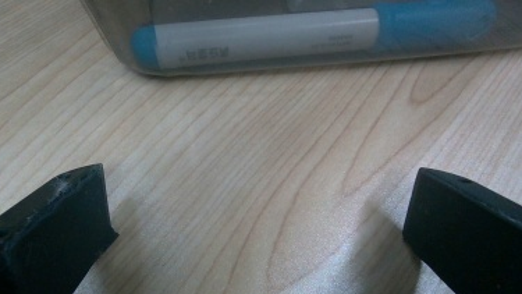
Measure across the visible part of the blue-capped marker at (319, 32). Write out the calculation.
Real size ≈ 13.6 cm
Edges: (131, 46), (495, 20)
Size in pixels = √((495 − 131)² + (46 − 20)²) = 365 px
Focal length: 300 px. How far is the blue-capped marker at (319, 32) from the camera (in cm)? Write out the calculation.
Depth = focal length × real size / size in pixels = 300 × 13.6 / 365 = 11.2 cm
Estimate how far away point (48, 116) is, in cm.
11.5
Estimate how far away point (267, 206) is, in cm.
10.3
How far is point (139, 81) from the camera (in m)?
0.123
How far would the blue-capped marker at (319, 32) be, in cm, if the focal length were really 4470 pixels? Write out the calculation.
Depth = focal length × real size / size in pixels = 4470 × 13.6 / 365 = 166.6 cm
